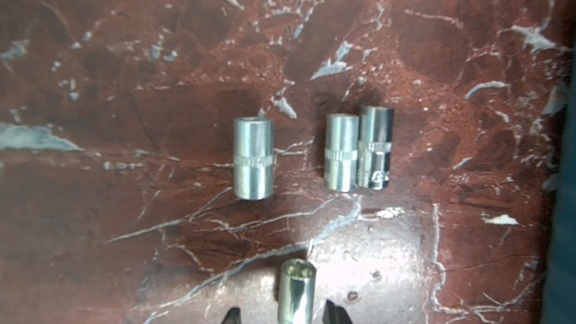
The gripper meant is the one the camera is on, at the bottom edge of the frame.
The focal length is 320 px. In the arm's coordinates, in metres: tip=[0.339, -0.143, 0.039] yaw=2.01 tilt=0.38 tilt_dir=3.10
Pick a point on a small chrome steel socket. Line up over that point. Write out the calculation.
Small chrome steel socket: pixel (252, 160)
Spot straight below the gripper: (278, 291)
Error right in the picture ≈ -0.008 m
Error up in the picture ≈ 0.045 m
Picture right, in the arm's axes = (cos(yaw), sin(yaw)) = (cos(2.01), sin(2.01)) = (-0.425, 0.905)
Picture up, in the arm's axes = (-sin(yaw), cos(yaw)) = (-0.905, -0.425)
Move = error right × picture right + error up × picture up = -0.008 × (-0.425, 0.905) + 0.045 × (-0.905, -0.425) = (-0.037, -0.026) m
Target = tip + move = (0.339, -0.143) + (-0.037, -0.026) = (0.302, -0.169) m
Distance to move = √((-0.037)² + (-0.026)²) = 0.045 m
Lined up to begin with (within 0.02 m)? 0.045 ≥ 0.02, so no
